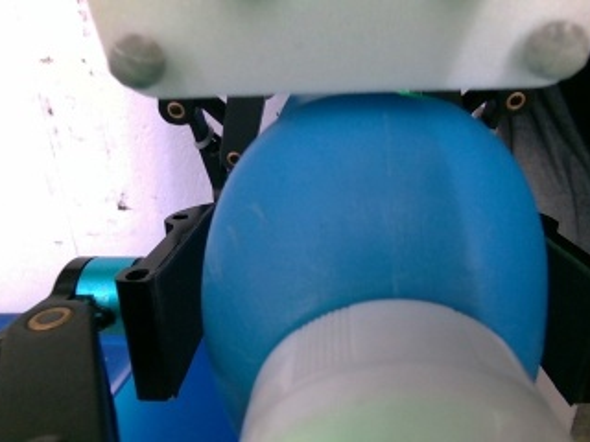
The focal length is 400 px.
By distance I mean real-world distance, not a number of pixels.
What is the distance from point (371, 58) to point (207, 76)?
23mm

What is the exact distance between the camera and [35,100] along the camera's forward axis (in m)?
0.27

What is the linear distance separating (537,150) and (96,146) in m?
0.35

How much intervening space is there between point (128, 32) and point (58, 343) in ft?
0.15

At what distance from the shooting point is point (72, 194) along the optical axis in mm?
286

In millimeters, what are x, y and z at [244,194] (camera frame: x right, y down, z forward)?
(-9, -5, 71)

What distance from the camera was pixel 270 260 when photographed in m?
0.07

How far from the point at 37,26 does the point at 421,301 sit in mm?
294

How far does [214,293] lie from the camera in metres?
0.07

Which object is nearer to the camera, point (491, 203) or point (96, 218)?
point (491, 203)

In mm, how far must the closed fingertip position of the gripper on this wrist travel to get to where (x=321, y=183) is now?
49

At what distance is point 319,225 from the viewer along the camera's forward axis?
0.211 ft

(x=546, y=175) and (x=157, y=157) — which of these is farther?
(x=546, y=175)

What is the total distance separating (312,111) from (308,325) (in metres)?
0.04

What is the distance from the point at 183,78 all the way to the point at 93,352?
0.04m

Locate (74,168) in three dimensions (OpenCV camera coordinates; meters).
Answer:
(-0.150, -0.036, 0.281)

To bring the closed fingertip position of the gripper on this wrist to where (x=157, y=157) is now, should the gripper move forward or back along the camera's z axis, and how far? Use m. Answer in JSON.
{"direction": "forward", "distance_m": 0.164}

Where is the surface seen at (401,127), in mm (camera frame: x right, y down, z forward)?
(19, -16, 68)

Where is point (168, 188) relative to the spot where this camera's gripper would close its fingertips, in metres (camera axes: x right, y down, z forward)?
(-0.104, -0.029, 0.170)

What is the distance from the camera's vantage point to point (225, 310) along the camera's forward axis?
6.9 cm

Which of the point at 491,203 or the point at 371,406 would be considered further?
the point at 491,203

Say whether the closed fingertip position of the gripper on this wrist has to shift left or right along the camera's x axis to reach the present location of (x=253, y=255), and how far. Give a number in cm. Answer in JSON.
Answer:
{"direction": "left", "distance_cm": 2.4}

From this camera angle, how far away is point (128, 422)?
0.693ft

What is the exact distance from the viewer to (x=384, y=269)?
0.06 metres

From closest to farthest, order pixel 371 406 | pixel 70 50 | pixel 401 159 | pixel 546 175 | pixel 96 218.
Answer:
1. pixel 371 406
2. pixel 401 159
3. pixel 70 50
4. pixel 96 218
5. pixel 546 175

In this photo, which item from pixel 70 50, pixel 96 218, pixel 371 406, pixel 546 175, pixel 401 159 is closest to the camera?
pixel 371 406

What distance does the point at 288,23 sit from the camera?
0.172 ft
